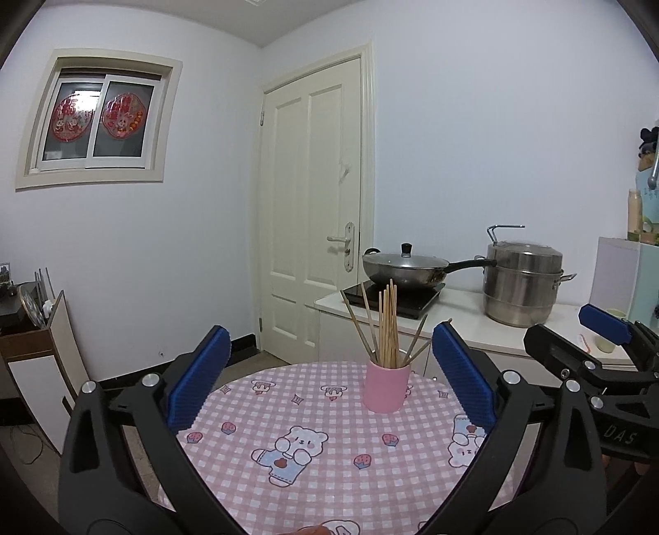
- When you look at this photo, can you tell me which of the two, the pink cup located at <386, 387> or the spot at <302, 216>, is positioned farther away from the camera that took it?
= spot at <302, 216>
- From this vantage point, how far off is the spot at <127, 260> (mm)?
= 1132
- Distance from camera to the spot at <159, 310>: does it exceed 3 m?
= No.
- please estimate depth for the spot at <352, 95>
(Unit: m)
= 1.211
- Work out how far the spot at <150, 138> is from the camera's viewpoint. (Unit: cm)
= 118.8
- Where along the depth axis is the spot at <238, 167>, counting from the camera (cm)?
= 169.6
